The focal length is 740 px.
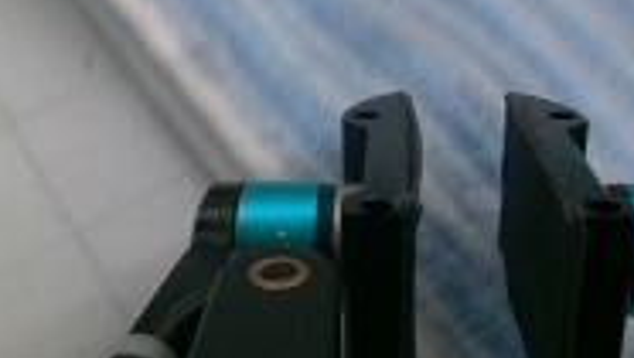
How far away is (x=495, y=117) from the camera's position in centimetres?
12.2

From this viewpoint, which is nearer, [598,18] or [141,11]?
[141,11]

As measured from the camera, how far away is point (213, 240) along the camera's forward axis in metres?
0.08

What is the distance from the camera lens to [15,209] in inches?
4.72

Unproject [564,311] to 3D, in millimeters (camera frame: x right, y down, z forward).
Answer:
(26, 14, 77)

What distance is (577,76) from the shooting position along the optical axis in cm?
13.5

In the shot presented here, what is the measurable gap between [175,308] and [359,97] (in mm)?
57

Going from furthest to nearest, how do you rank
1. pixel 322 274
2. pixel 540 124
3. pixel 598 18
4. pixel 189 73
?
1. pixel 598 18
2. pixel 189 73
3. pixel 540 124
4. pixel 322 274

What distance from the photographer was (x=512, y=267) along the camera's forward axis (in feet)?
0.32

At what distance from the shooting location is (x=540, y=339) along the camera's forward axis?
8.4cm

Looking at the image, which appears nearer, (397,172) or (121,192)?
(397,172)

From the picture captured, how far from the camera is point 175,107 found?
0.12 m

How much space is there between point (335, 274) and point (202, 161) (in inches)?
1.84

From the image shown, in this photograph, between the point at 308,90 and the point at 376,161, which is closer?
the point at 376,161

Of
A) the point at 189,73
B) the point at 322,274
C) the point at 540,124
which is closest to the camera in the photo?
the point at 322,274

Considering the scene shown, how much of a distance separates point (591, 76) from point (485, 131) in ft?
0.11

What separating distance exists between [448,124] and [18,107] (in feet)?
0.24

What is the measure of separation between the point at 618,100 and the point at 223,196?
8.6 centimetres

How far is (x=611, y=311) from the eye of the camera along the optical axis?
0.08 metres

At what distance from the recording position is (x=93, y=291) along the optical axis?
0.12m

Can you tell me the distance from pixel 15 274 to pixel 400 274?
6.5 cm

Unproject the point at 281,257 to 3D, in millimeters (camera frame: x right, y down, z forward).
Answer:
(-3, 7, 73)

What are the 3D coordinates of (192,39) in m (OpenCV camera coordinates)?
(-0.020, -0.023, 0.121)
